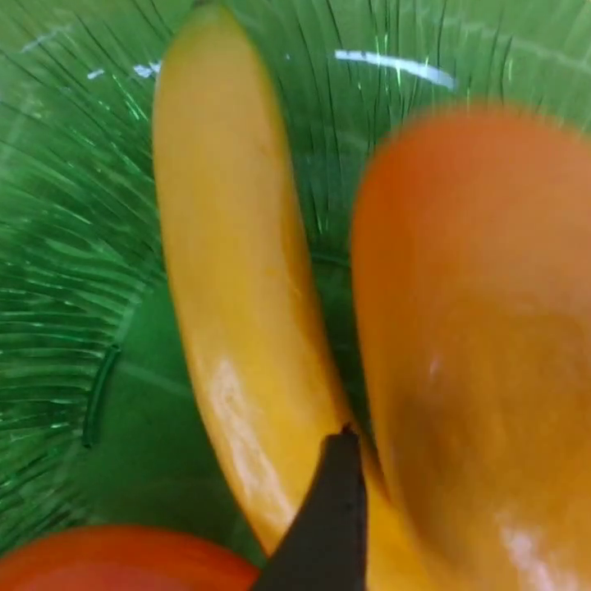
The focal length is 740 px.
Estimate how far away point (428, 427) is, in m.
0.130
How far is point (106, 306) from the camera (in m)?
0.203
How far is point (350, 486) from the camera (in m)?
0.097
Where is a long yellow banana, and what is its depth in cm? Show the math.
Location: (270, 399)
Endpoints: (172, 293), (309, 260)
Span in the image = √((309 - 172)² + (293 - 260)²) = 141 px
Physical span ≈ 2.9 cm
Distance from the camera = focal length · physical span / span in the image = 740 · 2.9 / 141 = 15.2 cm
